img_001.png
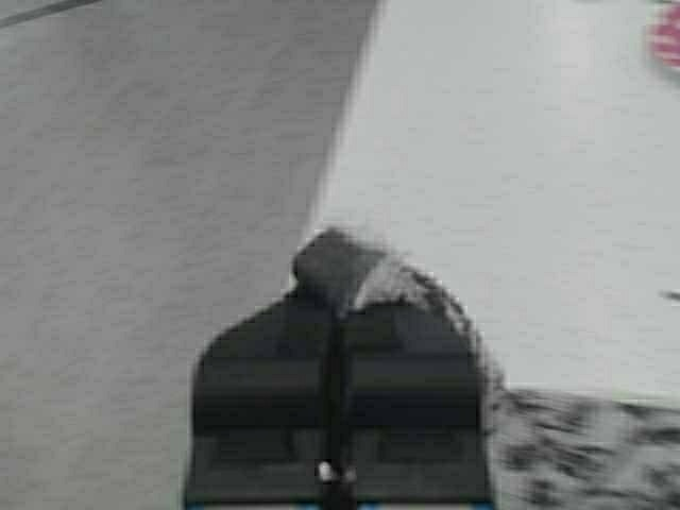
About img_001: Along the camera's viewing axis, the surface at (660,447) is 33.0 centimetres out.
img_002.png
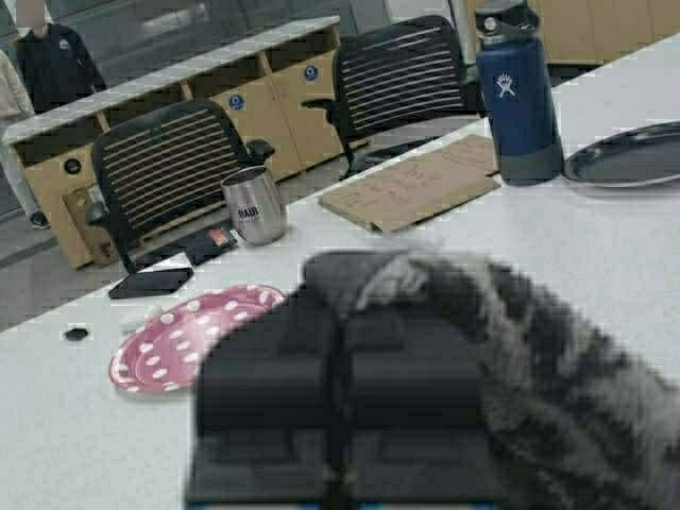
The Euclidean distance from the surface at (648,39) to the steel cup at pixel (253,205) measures 323.8 centimetres.
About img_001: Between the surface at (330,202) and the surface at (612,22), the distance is 34.4 centimetres.
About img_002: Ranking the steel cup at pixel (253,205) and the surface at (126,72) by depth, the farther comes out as the surface at (126,72).
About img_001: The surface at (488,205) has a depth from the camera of 50.1 centimetres.
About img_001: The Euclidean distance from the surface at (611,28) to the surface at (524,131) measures 18.4 centimetres.
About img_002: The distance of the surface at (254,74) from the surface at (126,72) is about 155.5 centimetres.
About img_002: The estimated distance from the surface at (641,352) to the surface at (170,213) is 152.4 centimetres.
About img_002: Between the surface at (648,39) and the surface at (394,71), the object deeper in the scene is the surface at (648,39).
